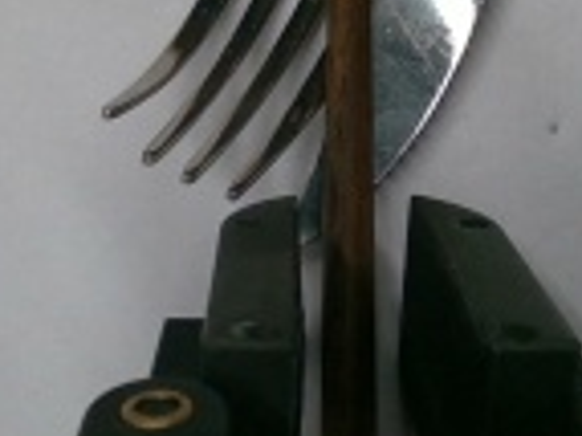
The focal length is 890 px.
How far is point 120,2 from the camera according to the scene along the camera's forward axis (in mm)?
126

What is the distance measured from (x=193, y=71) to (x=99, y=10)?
17 millimetres

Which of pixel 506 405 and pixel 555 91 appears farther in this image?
pixel 555 91

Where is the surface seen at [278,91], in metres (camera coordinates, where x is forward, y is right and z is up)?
(0.122, -0.002, 0.017)

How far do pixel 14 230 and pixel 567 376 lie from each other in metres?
0.076

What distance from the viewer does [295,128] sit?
0.394 feet

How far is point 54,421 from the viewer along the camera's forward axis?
109 mm

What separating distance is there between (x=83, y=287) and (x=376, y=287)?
0.133 ft

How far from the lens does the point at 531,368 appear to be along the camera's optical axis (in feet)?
0.227

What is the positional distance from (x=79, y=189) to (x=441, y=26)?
0.054 meters

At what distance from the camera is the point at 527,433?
7.0cm

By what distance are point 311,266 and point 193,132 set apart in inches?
1.29

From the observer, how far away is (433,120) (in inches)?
4.76

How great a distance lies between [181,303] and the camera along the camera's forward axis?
0.113 m

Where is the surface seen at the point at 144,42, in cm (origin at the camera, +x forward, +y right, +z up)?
(12.4, -2.1, 2.5)

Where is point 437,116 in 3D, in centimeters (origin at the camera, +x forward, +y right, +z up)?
(12.1, 2.0, 1.4)

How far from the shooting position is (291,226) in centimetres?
9.1

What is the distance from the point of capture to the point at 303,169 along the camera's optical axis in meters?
0.117
